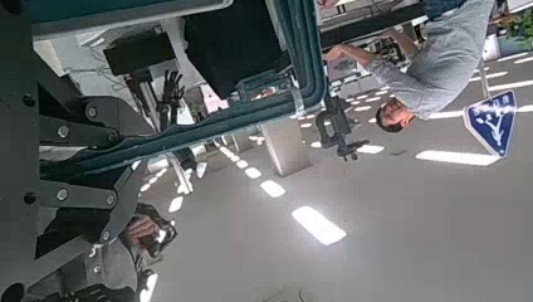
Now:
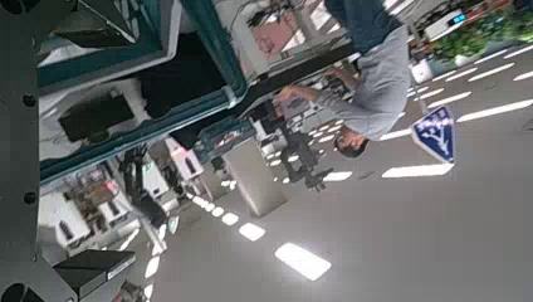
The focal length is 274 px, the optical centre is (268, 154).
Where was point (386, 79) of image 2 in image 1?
[454, 51]
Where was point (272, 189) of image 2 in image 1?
[298, 151]
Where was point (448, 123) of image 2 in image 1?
[509, 112]
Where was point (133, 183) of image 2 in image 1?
[168, 124]
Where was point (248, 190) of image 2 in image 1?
[274, 148]
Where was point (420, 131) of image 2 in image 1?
[475, 115]
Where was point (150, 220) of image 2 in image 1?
[180, 162]
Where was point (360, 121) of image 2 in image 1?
[412, 94]
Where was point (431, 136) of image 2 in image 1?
[486, 123]
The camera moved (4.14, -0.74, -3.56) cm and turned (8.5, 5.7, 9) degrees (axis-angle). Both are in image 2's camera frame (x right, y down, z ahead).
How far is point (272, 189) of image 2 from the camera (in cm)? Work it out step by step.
Same point in image 1: (298, 151)
Lens distortion: small
Corrected for the turn = (298, 151) rotated by (-8.5, -5.7, -9) degrees = (273, 189)
Parallax in x = 273 − 272 = 1 px, too small to triangulate
Estimated depth ≈ 638.8 cm
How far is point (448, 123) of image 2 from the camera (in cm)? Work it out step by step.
Same point in image 1: (509, 112)
Lens distortion: small
Corrected for the turn = (509, 112) rotated by (-8.5, -5.7, -9) degrees = (455, 123)
Parallax in x = 455 − 448 = 7 px, too small to triangulate
Estimated depth ≈ 243.4 cm
